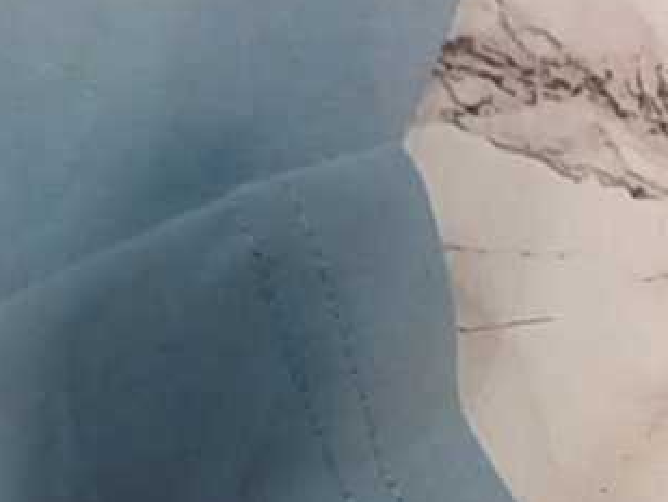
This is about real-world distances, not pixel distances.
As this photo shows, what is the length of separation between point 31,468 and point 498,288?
74 millimetres

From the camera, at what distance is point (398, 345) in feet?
0.35

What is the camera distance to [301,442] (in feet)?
0.34

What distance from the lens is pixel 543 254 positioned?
111mm

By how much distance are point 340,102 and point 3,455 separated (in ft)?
0.23

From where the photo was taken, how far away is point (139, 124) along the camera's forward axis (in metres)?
0.10

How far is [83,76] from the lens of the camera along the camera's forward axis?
0.322 ft

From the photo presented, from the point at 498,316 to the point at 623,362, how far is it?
0.079 feet

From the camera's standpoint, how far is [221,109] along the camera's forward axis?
0.10 metres

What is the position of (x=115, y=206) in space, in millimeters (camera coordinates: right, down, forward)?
(-30, -6, 100)

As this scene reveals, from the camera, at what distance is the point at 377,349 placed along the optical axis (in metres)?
0.11

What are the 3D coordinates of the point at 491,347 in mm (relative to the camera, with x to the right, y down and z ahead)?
(24, 14, 110)

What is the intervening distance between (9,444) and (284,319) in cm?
4.4

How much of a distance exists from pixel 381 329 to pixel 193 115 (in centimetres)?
4.0

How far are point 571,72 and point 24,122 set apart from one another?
0.268 feet

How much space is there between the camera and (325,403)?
0.10 metres

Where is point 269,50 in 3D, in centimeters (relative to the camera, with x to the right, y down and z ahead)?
(-0.8, -2.8, 10.2)

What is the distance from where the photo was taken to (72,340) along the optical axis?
0.324 ft
